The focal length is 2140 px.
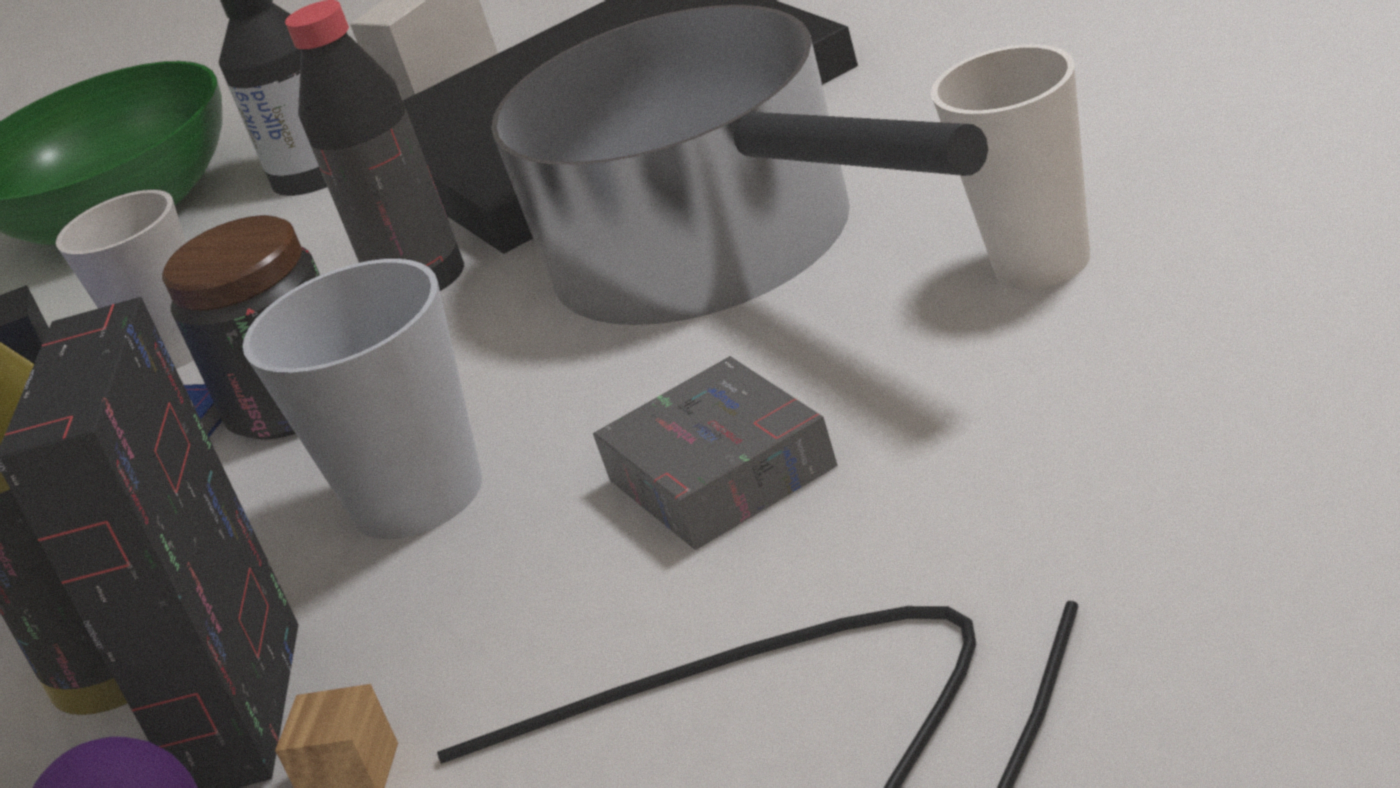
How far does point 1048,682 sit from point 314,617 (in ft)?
1.123

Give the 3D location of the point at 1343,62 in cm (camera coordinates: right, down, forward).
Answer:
(33.4, -17.2, 110.9)

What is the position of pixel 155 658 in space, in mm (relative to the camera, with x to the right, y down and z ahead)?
(-209, 102, 820)

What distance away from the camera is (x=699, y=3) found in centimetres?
134.6

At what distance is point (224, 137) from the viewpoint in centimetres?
145.3

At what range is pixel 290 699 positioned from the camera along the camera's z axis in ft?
2.944

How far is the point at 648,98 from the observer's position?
1.183 metres

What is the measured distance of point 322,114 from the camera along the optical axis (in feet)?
3.655

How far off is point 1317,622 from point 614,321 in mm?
433

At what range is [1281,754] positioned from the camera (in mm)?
718

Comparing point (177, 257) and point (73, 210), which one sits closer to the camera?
point (177, 257)

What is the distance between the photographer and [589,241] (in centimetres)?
106.1

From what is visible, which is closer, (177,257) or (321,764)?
(321,764)

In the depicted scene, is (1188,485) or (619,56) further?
(619,56)

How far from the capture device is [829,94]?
1247 mm

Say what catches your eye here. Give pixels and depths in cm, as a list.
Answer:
- pot [707, 187]: 103.4 cm
- cup [1023, 160]: 96.3 cm

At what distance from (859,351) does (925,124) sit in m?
0.137

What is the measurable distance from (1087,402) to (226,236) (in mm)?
443
